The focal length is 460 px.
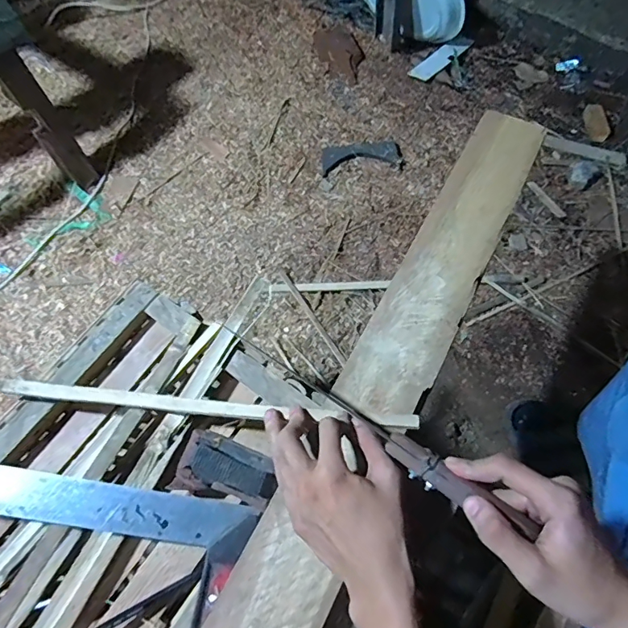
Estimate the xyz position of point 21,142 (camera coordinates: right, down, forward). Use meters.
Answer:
(-0.744, -0.437, 1.186)

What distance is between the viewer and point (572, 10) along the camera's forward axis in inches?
50.48

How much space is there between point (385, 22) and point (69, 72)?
3.127 feet

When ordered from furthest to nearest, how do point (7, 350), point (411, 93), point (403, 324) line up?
point (411, 93), point (7, 350), point (403, 324)

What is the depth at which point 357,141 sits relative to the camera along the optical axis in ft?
3.82

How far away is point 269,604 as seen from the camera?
0.38 meters

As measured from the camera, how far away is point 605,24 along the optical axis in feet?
4.15

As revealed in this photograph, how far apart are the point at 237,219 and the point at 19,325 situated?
1.718 ft

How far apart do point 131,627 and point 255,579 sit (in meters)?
0.14

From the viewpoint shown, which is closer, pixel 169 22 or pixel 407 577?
pixel 407 577

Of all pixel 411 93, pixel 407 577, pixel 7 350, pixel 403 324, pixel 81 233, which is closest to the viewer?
pixel 407 577

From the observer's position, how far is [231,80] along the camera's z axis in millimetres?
1319

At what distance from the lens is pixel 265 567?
0.39 m

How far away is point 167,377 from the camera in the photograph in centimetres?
48.6

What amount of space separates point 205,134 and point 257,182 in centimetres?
24.0

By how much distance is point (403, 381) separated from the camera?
44.2 cm

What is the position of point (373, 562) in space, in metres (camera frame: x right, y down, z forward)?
(0.044, 0.184, 0.342)

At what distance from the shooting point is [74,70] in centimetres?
138.8

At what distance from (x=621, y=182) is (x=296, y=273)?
85.3cm

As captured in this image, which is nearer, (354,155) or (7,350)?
(7,350)

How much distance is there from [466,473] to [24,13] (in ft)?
6.44

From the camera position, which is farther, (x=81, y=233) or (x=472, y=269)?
(x=81, y=233)

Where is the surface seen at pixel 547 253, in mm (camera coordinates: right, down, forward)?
(521, -136, 992)
